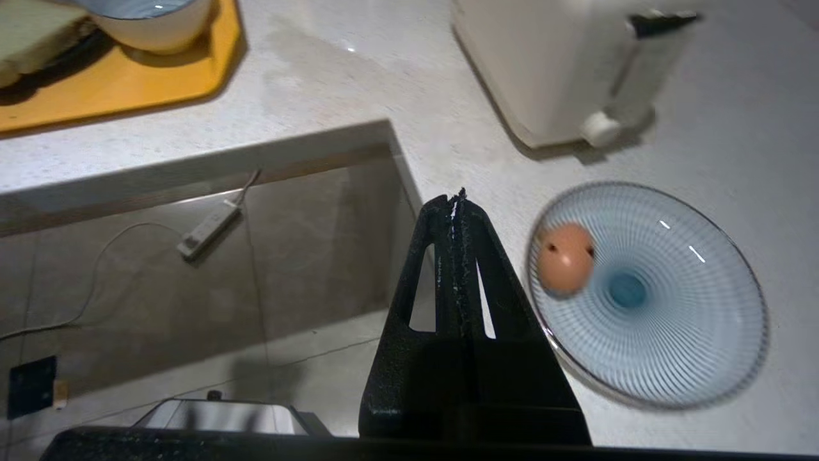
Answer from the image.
The true width of the egg is 4.1 cm.
Of the pair the toaster and the striped bowl, the one farther out is the striped bowl.
The 3D distance between the striped bowl and the striped plate comes to 52.5 cm.
